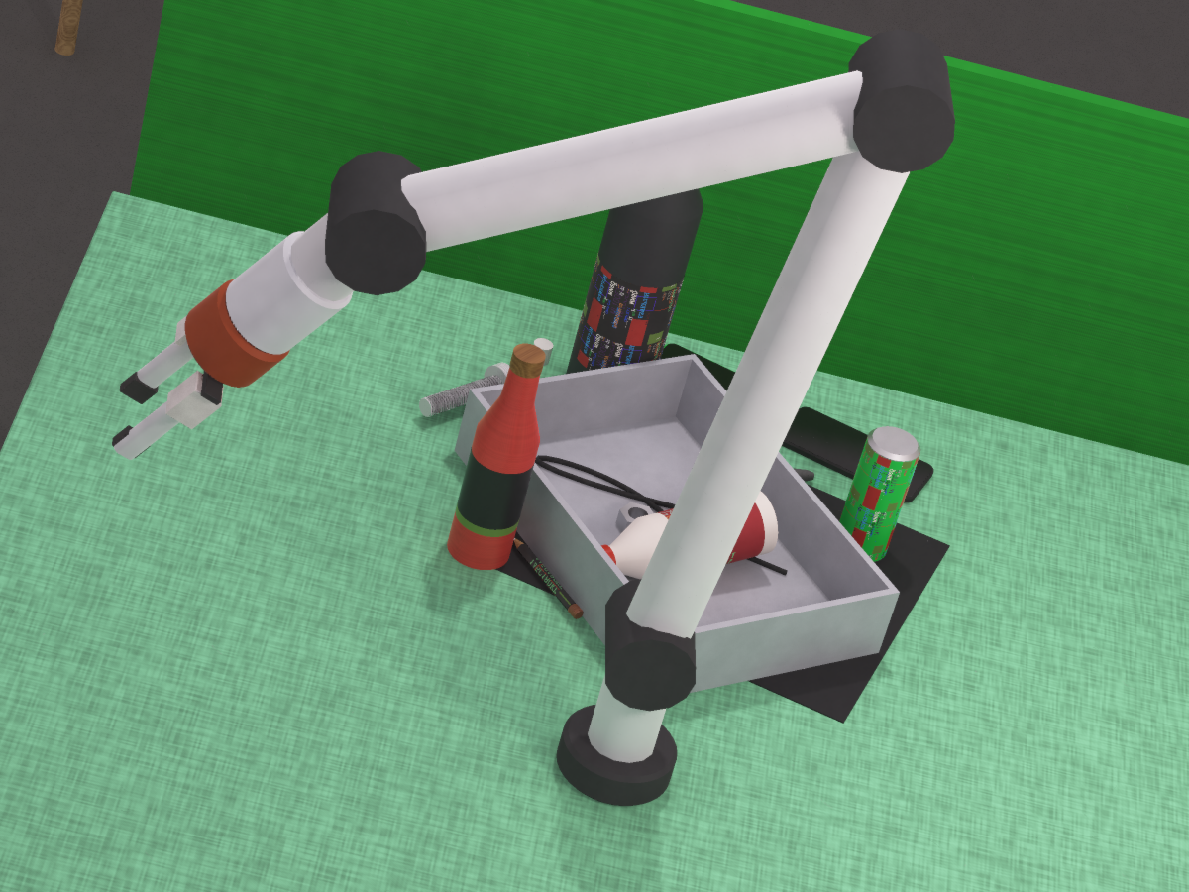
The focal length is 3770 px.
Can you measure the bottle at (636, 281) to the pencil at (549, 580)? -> about 0.34 meters
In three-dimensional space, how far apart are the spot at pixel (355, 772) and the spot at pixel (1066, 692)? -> about 0.73 meters
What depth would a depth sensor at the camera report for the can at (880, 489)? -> about 3.61 meters
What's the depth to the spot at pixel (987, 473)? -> about 3.84 meters
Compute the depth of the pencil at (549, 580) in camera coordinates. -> about 3.52 meters
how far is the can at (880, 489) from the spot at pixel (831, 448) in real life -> about 0.20 meters
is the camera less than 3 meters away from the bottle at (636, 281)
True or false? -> false
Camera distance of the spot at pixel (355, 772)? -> about 3.26 meters
